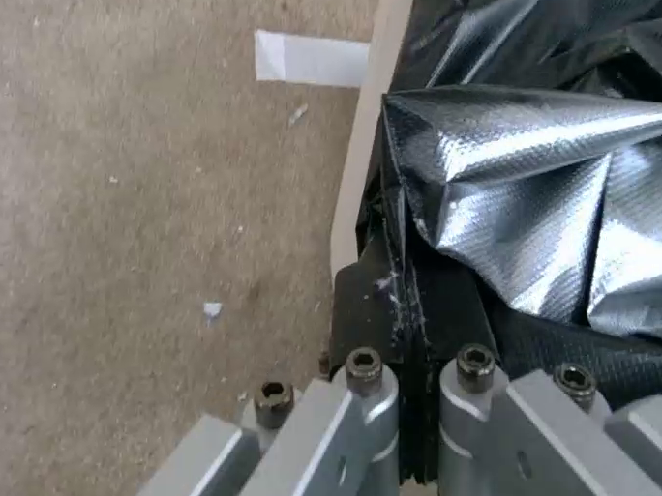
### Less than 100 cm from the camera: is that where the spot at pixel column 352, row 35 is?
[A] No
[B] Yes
B

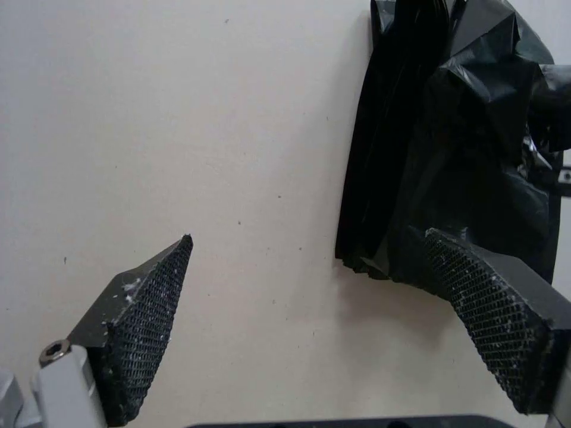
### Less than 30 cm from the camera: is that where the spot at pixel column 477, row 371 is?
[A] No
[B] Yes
A

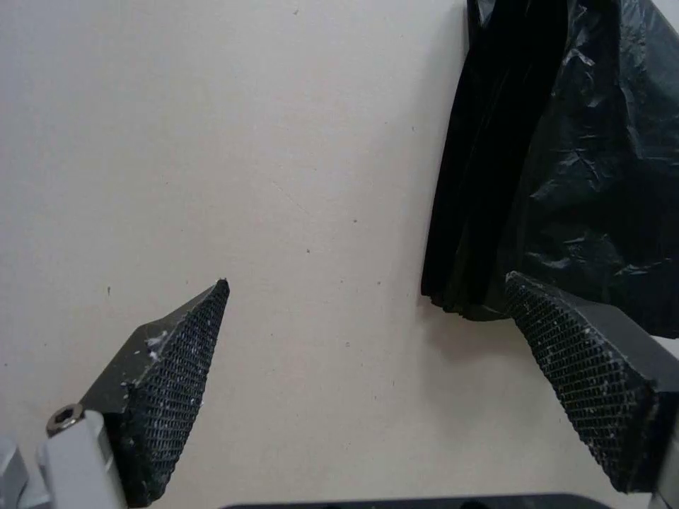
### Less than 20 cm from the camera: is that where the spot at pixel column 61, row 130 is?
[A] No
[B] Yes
A

